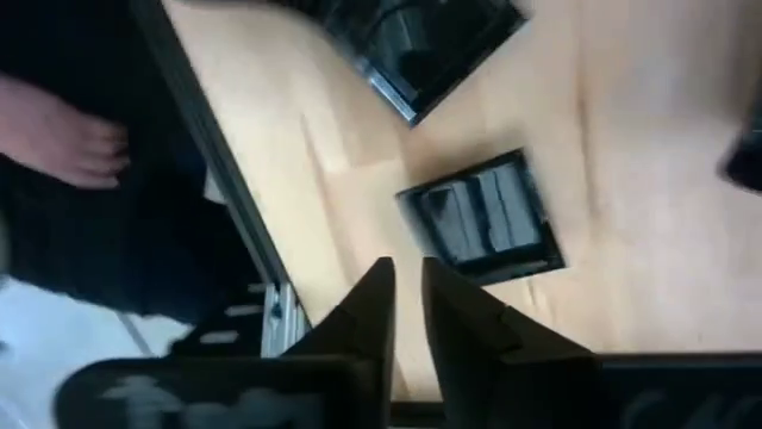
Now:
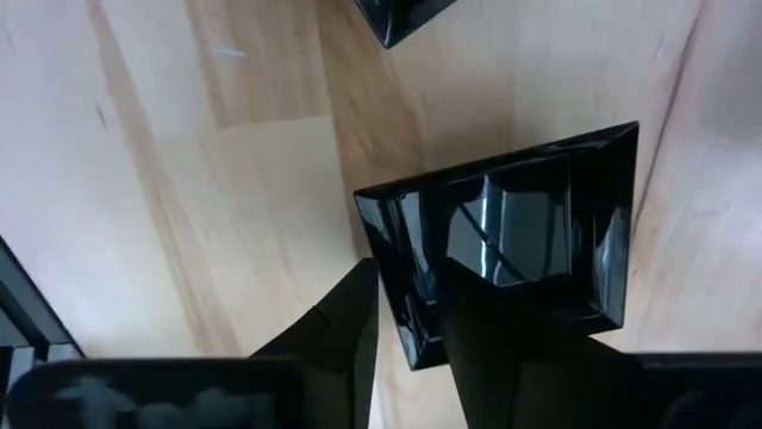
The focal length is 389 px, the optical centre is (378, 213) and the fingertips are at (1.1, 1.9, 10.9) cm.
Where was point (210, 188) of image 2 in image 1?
[349, 198]
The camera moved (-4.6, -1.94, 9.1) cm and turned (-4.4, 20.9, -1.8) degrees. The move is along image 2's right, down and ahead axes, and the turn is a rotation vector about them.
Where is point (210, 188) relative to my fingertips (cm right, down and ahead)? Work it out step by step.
Same point in image 1: (349, 198)
Lens distortion: small
Without the rotation = (349, 198) rotated by (4.4, -20.9, 1.8) degrees = (196, 161)
Disparity in y = 161 - 188 = -27 px
Pixels from centre = 161 - 213 = -52 px
Depth = (focal length * move down - pixels from centre * move ahead) / disparity = (389 * (-1.94) - (-52) * 9.1) / (-27) = (-754.66 - (-473.2)) / (-27) = -281.46 / (-27) = 10.4 cm
Right of the camera = (x - centre x) * depth / focal length = (210 - 378) * 10.4 / 389 = -4.5 cm
Down from the camera = (y - centre y) * depth / focal length = (188 - 213) * 10.4 / 389 = -0.7 cm
From the fingertips = (right, down, depth) - fingertips = (-4.5, -0.7, 10.4) - (1.1, 1.9, 10.9) = (-5.6, -2.6, -0.5) cm
Would closing now pinch that exact spot? no
